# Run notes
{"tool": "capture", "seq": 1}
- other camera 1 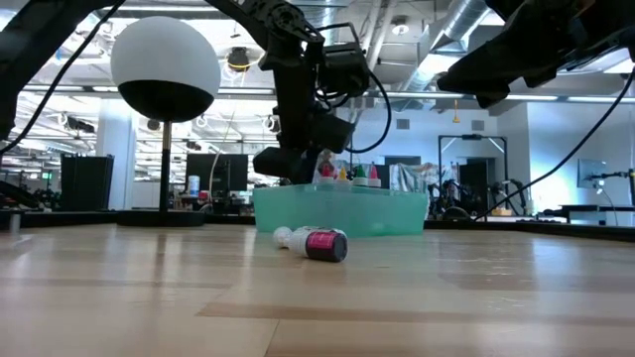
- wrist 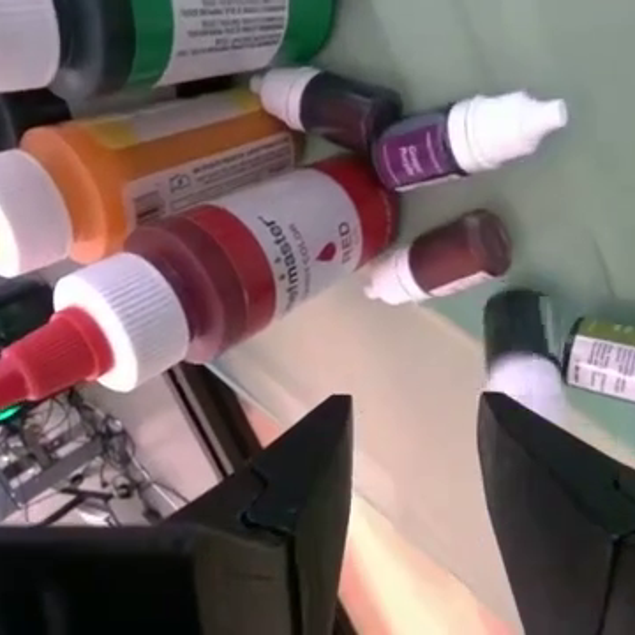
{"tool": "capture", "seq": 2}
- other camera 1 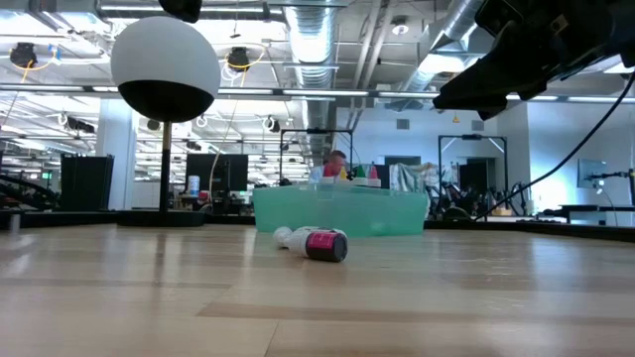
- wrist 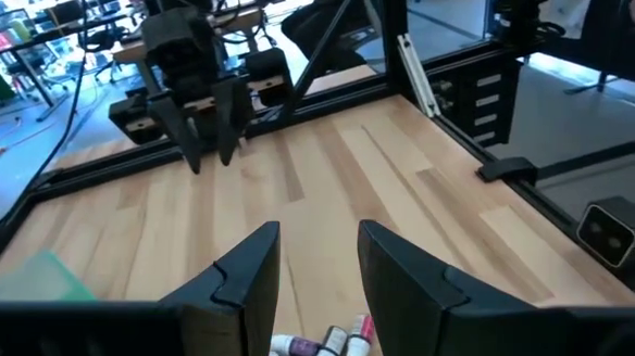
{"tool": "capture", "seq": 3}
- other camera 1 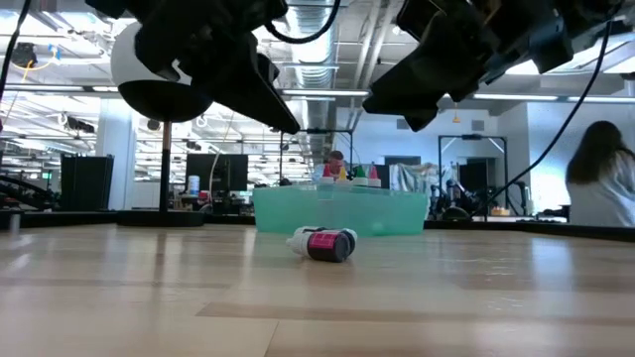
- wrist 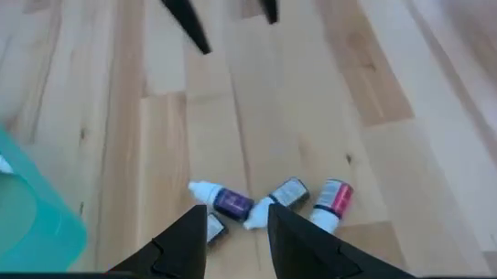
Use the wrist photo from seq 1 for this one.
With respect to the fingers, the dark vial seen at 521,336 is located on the right.
